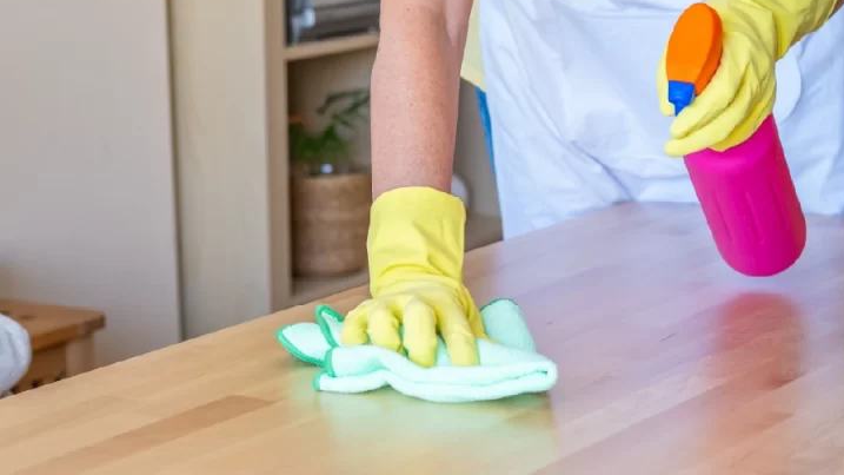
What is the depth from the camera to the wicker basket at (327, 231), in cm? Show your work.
Edge pixels: (331, 173), (331, 277)
Physical size parallel to the image plane ≈ 14.4 cm
Size in pixels = 277 − 173 = 104 px
Focal length ≈ 2630 px
Depth = focal length × physical size / size in pixels = 2630 × 14.4 / 104 = 364.2 cm
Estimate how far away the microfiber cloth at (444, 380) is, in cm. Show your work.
Edge pixels: (285, 349), (535, 342)
Physical size parallel to the image plane ≈ 18.1 cm
Size in pixels = √((535 − 285)² + (349 − 342)²) = 250 px
Depth = focal length × physical size / size in pixels = 2630 × 18.1 / 250 = 190.4 cm
